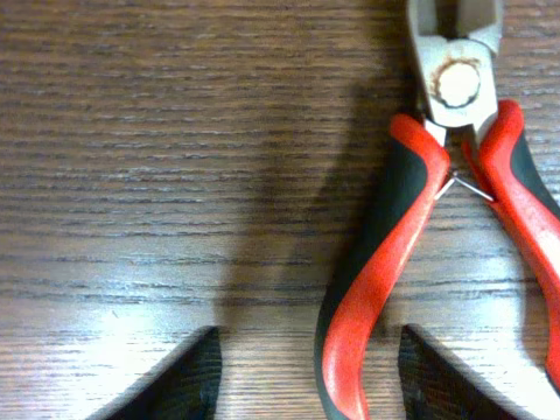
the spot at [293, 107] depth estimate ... 7.9 centimeters
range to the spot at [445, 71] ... 6.4 centimeters
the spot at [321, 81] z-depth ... 7.7 centimeters
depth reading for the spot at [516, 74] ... 7.2 centimeters
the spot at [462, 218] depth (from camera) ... 8.4 centimeters
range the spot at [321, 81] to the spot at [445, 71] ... 2.4 centimeters
